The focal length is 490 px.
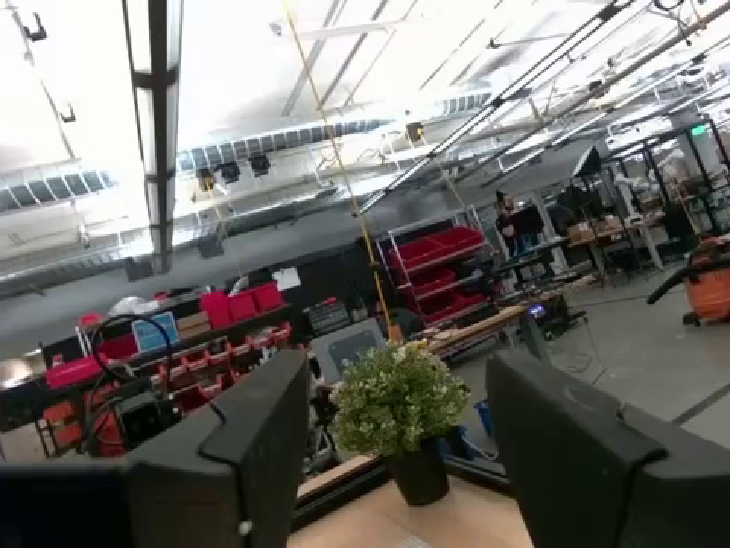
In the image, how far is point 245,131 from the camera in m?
3.850

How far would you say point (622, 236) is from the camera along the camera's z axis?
16.196 ft

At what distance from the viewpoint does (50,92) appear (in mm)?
2823

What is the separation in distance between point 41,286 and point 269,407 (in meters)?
5.055

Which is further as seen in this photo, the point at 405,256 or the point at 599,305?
the point at 599,305

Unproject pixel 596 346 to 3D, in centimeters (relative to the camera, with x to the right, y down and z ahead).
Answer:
(174.8, 54.5, 373.8)

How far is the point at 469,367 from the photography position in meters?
3.640

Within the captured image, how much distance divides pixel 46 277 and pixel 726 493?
5007 mm

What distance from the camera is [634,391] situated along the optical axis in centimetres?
281.8

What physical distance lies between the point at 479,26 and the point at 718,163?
2.757 meters

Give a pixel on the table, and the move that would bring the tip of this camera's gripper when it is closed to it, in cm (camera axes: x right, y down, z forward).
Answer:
[467,519], offset (11.4, 27.4, 47.5)

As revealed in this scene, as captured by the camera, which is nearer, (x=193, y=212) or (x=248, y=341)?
(x=248, y=341)

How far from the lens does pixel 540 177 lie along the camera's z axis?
17.065 ft

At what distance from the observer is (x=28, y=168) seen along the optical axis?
338.1 centimetres

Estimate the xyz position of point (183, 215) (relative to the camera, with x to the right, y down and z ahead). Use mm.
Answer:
(-1639, -527, 4372)

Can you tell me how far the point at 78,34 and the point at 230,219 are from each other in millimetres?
2121

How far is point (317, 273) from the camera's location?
3969mm

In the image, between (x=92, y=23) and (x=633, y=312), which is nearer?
(x=92, y=23)
